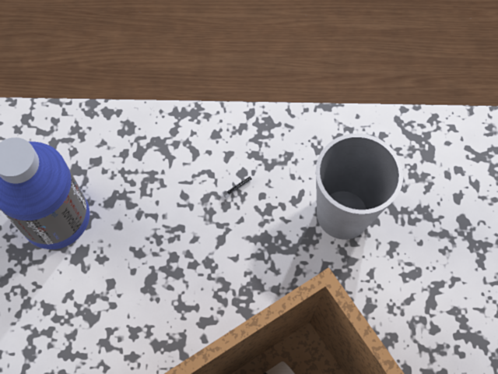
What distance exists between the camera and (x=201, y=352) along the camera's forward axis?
45.3 cm

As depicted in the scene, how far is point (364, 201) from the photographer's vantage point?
24.17 inches

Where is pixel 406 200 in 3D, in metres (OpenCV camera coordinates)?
(0.137, 0.012, 0.622)

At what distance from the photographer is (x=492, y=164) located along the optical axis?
2.087ft

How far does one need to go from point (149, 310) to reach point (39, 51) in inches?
48.79

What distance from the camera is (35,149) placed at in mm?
524

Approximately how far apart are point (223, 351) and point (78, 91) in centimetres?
128.3

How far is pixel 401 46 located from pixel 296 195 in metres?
1.167

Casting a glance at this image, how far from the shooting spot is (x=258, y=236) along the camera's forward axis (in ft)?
1.996

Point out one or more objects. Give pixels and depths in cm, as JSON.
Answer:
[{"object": "bolt", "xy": [236, 187], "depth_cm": 62.0}]

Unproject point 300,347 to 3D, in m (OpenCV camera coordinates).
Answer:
(0.041, 0.128, 0.570)

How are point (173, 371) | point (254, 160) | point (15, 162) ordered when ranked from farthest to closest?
point (254, 160)
point (15, 162)
point (173, 371)

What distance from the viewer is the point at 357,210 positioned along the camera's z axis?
0.521 meters

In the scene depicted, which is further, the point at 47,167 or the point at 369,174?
the point at 369,174

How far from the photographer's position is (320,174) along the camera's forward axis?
1.820 ft

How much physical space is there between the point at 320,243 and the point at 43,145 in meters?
0.239

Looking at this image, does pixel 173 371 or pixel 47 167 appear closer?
pixel 173 371

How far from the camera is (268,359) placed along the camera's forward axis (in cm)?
56.7
